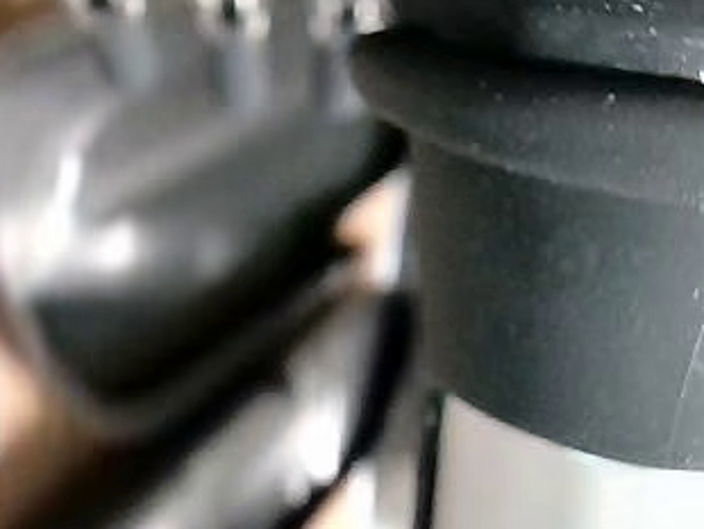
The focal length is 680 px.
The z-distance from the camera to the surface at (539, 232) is 6.8 centimetres.
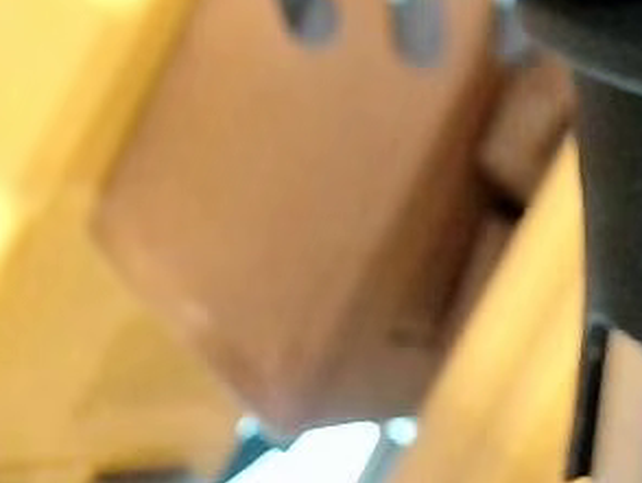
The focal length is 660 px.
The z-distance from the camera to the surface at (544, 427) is 13.4 centimetres.
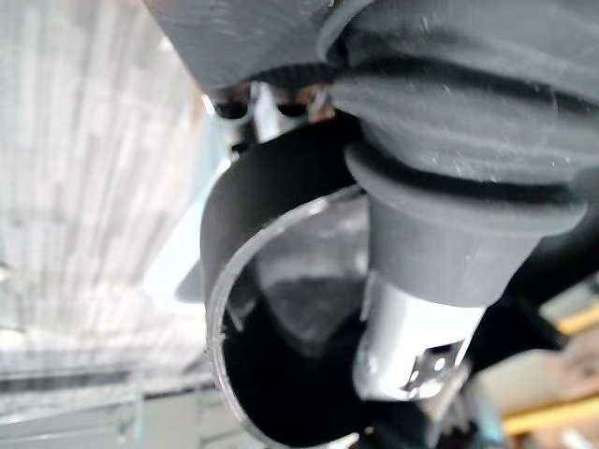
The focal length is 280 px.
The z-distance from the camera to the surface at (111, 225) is 95.2 centimetres.
